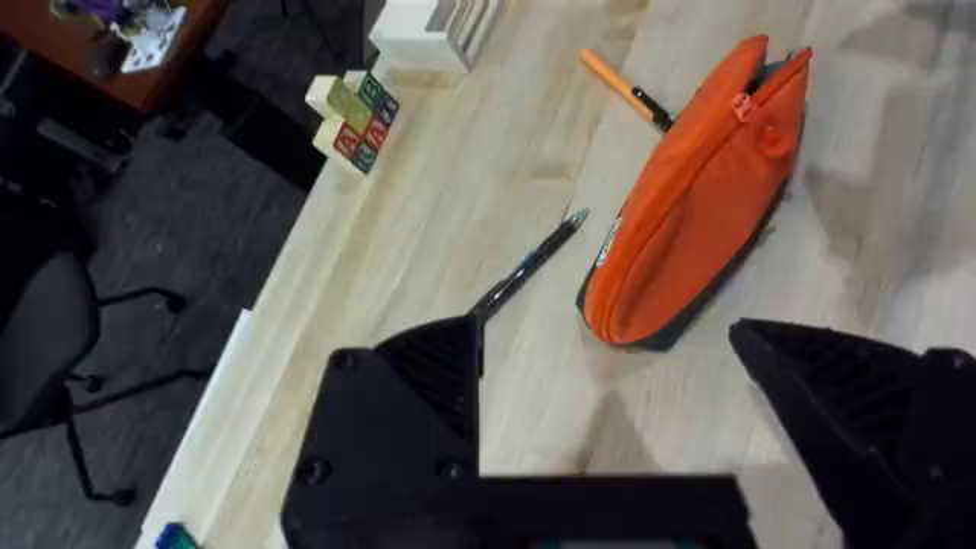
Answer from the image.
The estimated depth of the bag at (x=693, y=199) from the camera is 0.34 m.
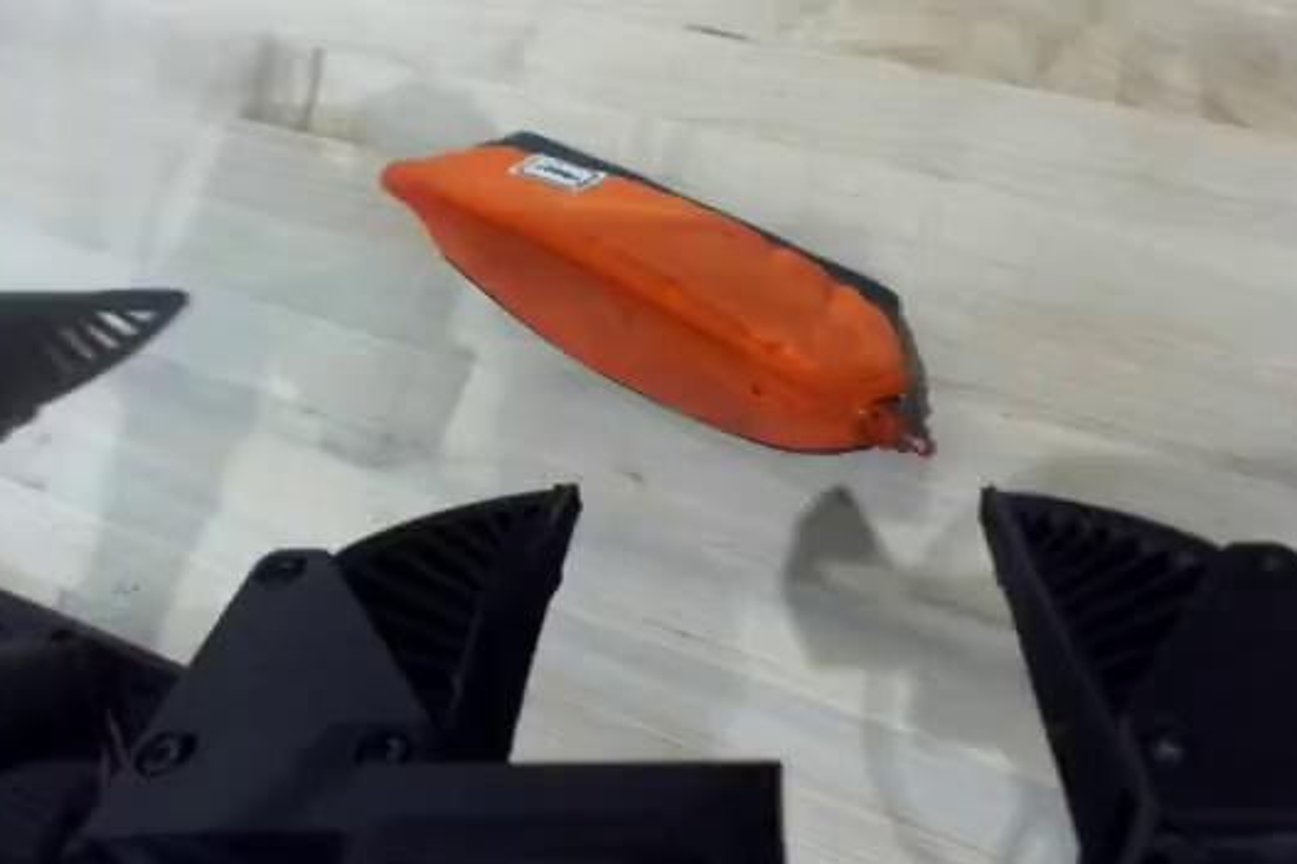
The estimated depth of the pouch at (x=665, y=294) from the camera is 0.33 m.
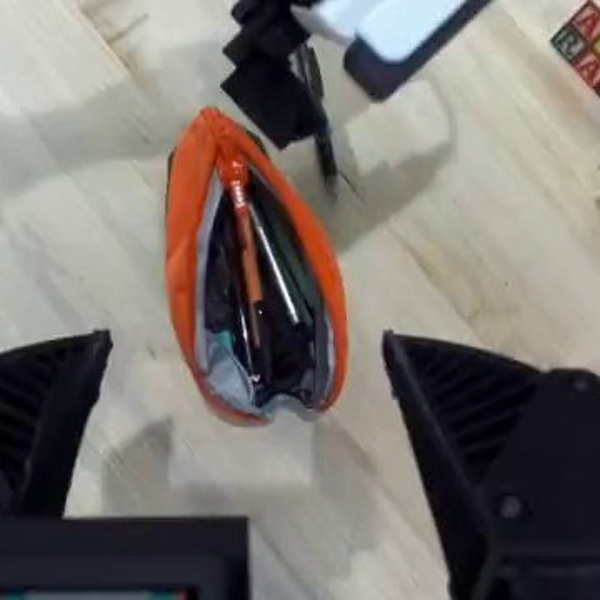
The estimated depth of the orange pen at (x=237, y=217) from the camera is 0.41 m.
